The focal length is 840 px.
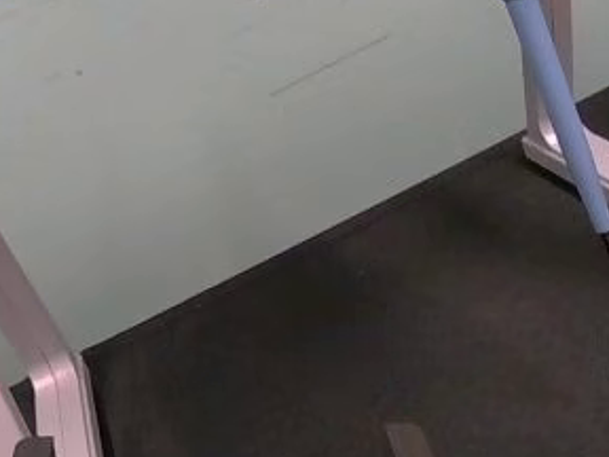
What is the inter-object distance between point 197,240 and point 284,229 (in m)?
0.08

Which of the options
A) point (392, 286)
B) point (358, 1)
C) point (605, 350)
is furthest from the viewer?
point (358, 1)

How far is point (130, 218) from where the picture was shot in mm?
709

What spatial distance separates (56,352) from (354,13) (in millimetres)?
431

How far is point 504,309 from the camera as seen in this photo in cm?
35.6

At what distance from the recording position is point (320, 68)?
2.335ft

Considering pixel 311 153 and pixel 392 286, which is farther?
pixel 311 153

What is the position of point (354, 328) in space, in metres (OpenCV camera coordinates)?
(0.020, 0.043, 0.377)

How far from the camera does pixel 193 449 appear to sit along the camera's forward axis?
34.8 cm

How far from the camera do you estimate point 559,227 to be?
1.281 feet

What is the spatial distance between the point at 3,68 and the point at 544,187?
0.42 m

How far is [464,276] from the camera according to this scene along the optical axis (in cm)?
38.2

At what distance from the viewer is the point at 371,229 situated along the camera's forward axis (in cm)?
43.3

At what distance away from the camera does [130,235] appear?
2.344 ft

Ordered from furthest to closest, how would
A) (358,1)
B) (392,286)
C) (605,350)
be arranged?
(358,1) → (392,286) → (605,350)

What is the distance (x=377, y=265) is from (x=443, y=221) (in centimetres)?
4.1

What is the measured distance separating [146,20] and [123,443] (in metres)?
0.39

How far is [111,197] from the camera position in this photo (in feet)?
2.29

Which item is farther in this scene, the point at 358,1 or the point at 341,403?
the point at 358,1

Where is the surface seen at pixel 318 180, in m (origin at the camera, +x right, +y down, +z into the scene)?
(0.011, -0.043, 0.749)

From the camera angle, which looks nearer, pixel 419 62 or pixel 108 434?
pixel 108 434

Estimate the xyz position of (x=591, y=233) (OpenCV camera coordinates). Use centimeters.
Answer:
(12.1, 0.1, 38.0)

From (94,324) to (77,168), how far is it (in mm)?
144
